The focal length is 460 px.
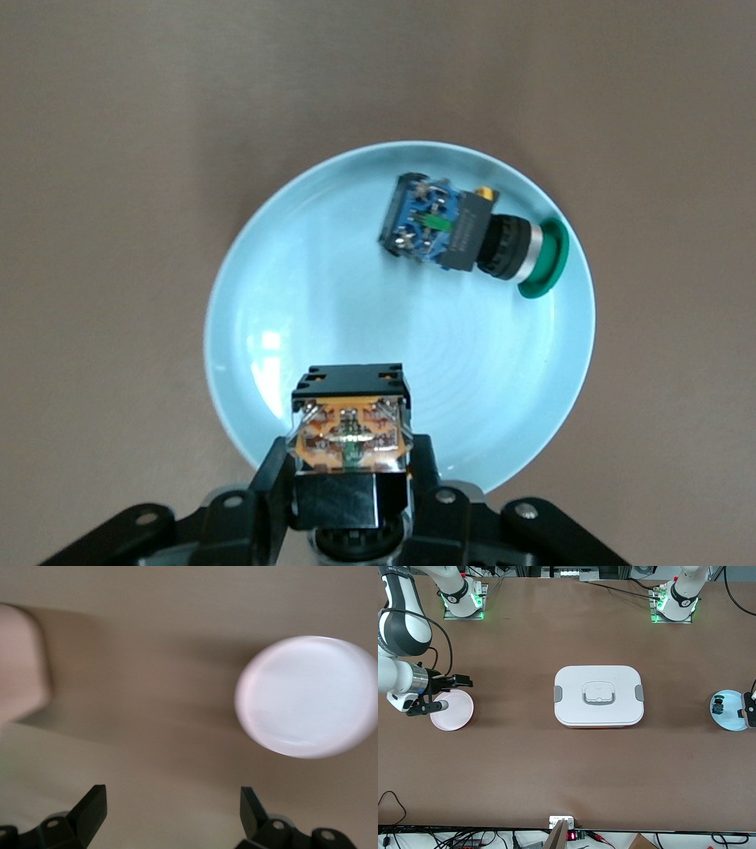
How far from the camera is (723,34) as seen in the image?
0.22 m

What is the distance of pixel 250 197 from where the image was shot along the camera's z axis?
20.3 centimetres

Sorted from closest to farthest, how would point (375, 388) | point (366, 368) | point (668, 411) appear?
point (375, 388)
point (366, 368)
point (668, 411)

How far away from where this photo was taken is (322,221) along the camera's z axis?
20.7 cm

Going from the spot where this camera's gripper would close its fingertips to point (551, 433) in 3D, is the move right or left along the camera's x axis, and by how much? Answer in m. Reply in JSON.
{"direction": "right", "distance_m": 0.099}

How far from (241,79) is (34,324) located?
0.462ft

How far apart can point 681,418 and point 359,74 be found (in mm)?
265

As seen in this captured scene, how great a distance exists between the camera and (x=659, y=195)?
23.5 centimetres

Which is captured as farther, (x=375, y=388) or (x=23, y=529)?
(x=23, y=529)

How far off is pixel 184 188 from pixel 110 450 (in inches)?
5.17

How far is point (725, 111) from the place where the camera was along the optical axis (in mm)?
231

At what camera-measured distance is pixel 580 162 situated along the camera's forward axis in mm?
224

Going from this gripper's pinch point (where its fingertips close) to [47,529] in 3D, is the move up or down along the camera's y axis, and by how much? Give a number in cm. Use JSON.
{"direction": "down", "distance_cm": 5.6}

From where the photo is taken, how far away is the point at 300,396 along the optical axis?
13.7 centimetres

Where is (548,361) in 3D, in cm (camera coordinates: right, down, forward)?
(8.8, 3.9, 24.1)

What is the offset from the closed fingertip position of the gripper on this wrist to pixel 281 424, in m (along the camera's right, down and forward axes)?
(-0.040, 0.005, 0.063)

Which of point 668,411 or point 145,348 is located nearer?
point 145,348

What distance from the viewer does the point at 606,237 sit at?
0.774 ft

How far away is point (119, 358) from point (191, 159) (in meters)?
0.10

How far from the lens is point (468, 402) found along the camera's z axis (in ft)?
0.80

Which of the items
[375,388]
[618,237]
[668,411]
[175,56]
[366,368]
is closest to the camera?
[375,388]

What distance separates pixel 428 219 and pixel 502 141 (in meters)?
0.06

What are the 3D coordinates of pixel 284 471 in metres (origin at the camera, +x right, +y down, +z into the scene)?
(-0.030, 0.057, 0.141)

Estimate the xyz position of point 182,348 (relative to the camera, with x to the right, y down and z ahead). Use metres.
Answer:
(-0.093, 0.028, 0.213)

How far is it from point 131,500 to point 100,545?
0.15 metres

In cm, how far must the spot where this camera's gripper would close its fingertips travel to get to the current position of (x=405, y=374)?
7.5
